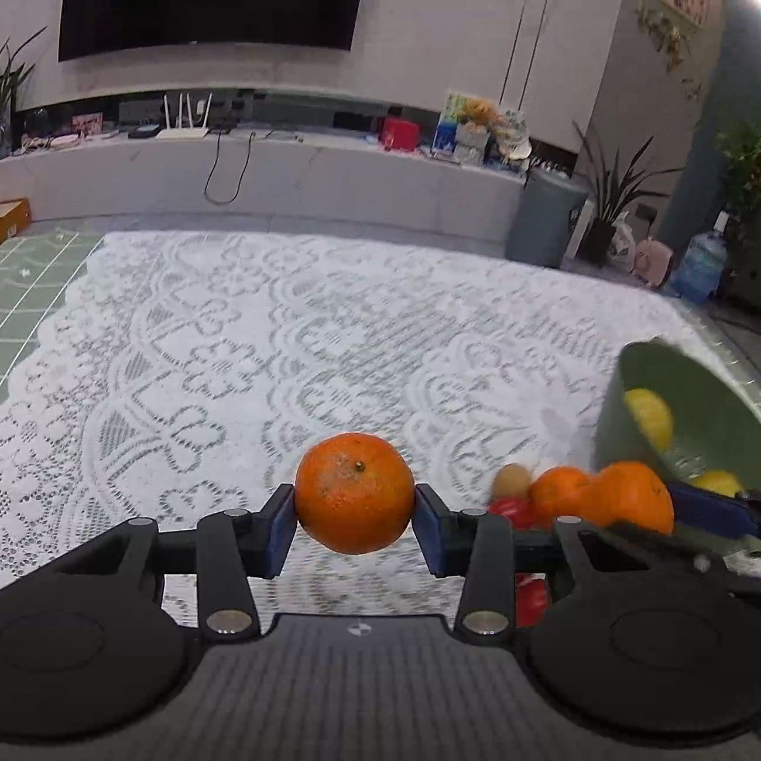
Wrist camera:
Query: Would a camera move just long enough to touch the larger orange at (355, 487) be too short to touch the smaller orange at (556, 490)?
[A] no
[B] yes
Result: [B] yes
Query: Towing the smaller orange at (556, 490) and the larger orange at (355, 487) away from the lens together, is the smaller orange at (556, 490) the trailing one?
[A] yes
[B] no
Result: [B] no
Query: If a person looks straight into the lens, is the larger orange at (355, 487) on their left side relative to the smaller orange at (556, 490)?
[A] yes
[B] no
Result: [B] no
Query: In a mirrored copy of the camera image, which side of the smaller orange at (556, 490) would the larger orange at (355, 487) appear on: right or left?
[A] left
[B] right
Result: [B] right
